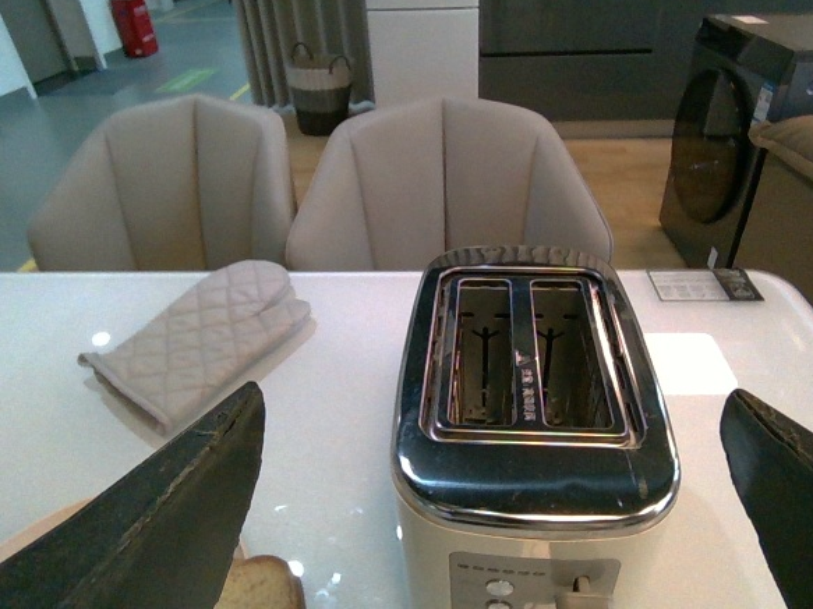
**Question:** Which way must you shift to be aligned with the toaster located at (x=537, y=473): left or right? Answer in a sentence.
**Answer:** Horizontally, the toaster located at (x=537, y=473) is offset from the gripper to the right.

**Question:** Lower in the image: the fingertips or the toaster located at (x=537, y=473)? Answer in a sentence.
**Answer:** In the image, the toaster located at (x=537, y=473) appears lower than the fingertips.

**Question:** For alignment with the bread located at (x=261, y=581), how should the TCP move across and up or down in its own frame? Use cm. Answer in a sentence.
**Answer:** It's 13.2 centimetres to the left and 28.8 centimetres down in the gripper's frame.

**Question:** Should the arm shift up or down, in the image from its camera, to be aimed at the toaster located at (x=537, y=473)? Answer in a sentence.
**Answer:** To line up on the toaster located at (x=537, y=473), the camera view shows the gripper should go down.

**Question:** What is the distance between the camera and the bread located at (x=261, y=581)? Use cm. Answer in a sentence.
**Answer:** From the viewpoint of this photo, the bread located at (x=261, y=581) is 36.7 centimetres away.

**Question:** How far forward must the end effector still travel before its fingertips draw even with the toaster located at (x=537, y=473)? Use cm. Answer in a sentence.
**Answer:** In the gripper's forward direction, the gap from the tips to the toaster located at (x=537, y=473) measures 11.3 centimetres.

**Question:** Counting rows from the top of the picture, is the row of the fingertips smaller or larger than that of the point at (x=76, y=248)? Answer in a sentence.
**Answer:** The row number is larger for the fingertips.

